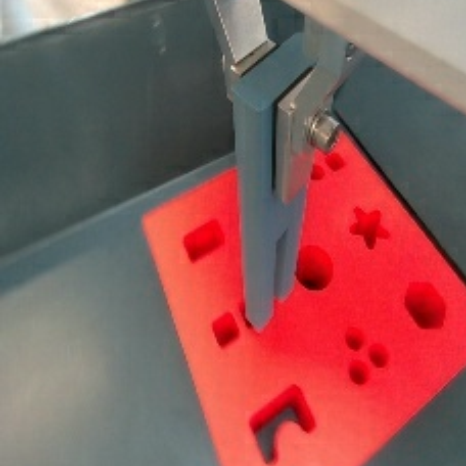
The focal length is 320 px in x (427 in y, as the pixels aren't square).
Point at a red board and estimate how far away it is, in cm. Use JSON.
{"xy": [375, 321], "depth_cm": 26.0}
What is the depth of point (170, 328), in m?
0.310
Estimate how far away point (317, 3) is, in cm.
7.8
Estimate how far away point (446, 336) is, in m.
0.254
